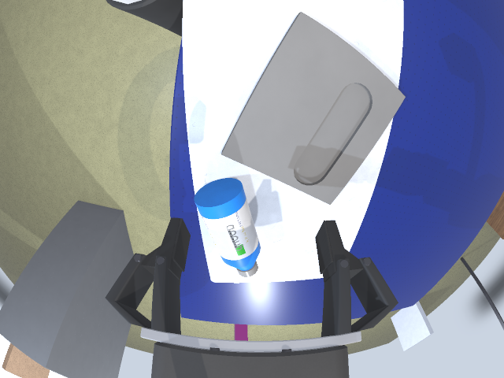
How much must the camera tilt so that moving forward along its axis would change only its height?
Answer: 32°.
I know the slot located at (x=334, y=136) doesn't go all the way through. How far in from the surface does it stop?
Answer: 0.5 centimeters.
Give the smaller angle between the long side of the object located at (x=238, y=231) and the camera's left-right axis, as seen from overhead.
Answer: 77°.
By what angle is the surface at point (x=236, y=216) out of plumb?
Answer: 54°.
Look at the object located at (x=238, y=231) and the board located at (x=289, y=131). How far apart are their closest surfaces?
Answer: 1.7 centimeters.
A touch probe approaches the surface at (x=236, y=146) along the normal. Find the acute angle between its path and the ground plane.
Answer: 90°.
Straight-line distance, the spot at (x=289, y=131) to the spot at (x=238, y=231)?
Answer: 11.5 centimeters.
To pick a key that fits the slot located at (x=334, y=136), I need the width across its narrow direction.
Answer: 4.1 centimeters.
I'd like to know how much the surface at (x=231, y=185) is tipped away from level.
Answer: 90°.
